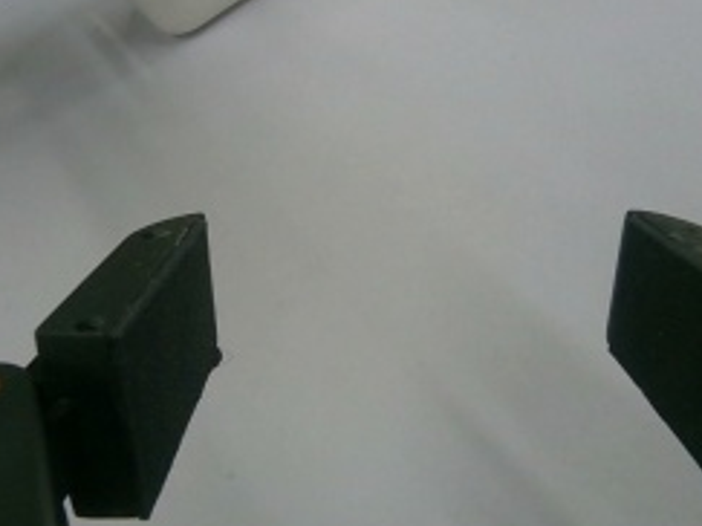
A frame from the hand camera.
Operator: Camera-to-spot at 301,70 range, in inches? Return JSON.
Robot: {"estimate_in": 12.2}
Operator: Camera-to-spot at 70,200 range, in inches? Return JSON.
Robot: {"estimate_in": 11.9}
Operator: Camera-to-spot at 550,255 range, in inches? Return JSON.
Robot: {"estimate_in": 7.9}
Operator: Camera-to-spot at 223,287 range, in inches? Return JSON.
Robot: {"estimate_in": 9.4}
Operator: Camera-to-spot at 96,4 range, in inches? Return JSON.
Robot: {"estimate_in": 16.7}
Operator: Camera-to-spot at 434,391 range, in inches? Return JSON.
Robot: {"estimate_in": 7.3}
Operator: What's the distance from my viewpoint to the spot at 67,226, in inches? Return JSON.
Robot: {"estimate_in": 11.5}
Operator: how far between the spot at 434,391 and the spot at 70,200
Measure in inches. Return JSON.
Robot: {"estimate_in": 8.2}
